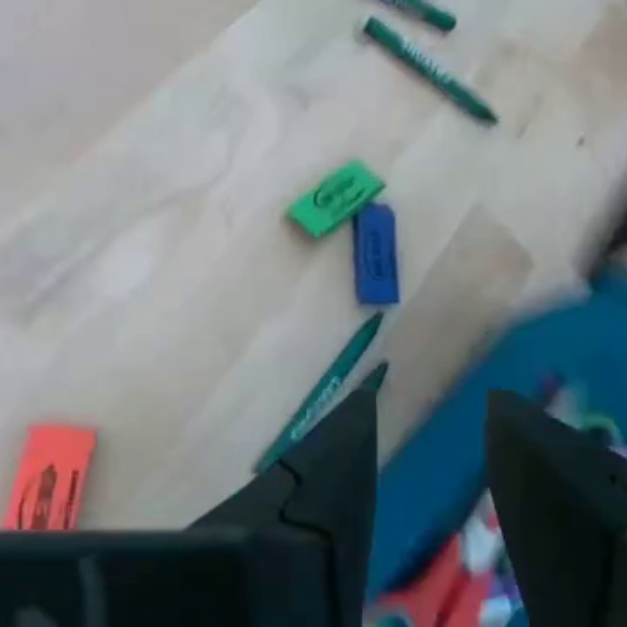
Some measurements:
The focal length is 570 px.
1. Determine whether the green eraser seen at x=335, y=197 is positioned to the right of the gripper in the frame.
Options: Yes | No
No
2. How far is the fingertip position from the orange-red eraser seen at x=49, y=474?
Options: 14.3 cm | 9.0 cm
14.3 cm
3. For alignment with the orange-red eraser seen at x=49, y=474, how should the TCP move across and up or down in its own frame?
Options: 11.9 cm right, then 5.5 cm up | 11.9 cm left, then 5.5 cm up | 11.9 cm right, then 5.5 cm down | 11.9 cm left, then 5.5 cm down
11.9 cm left, then 5.5 cm down
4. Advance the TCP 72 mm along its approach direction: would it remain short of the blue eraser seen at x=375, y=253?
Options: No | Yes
Yes
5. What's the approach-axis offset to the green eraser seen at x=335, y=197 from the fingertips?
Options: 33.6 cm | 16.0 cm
16.0 cm
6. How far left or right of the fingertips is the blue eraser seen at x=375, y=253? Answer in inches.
0.5 in left
